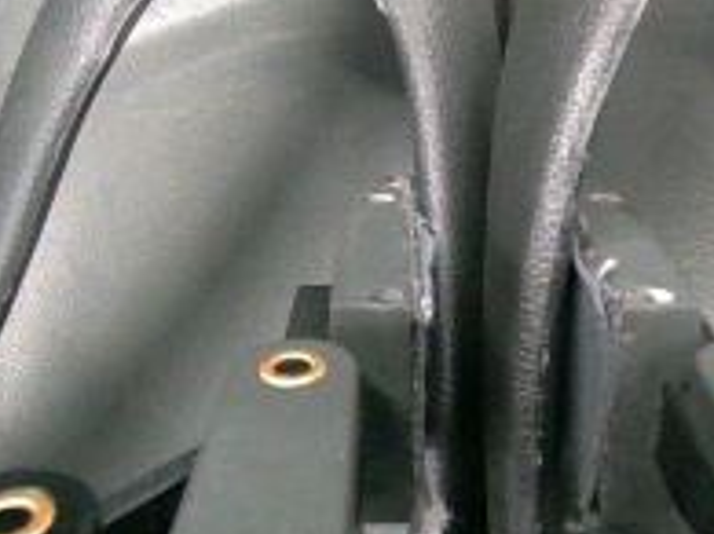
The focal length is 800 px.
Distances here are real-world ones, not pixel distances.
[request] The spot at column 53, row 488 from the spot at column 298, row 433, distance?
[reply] 0.8 in
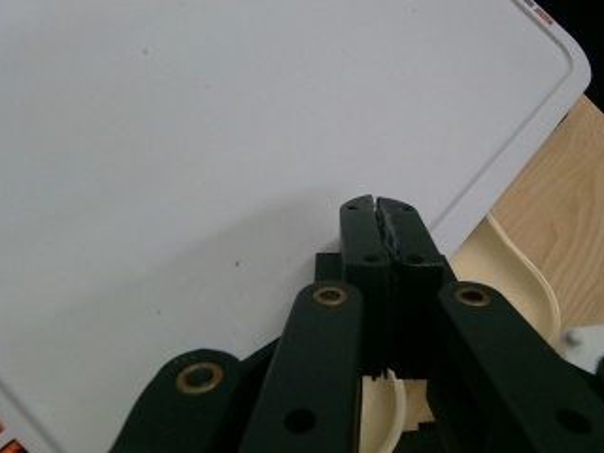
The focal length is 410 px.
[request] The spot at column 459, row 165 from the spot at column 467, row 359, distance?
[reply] 3.4 in
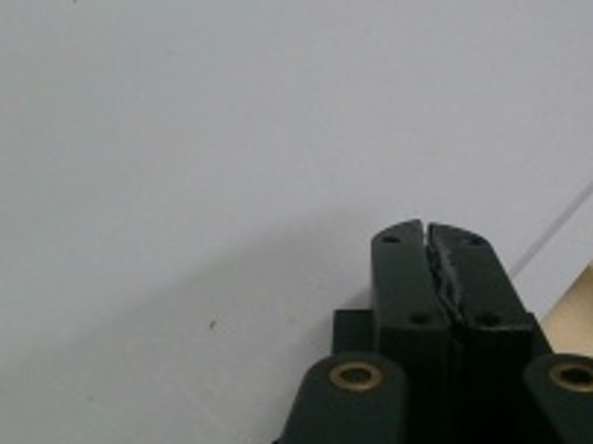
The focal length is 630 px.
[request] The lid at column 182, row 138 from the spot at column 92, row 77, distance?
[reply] 0.8 in
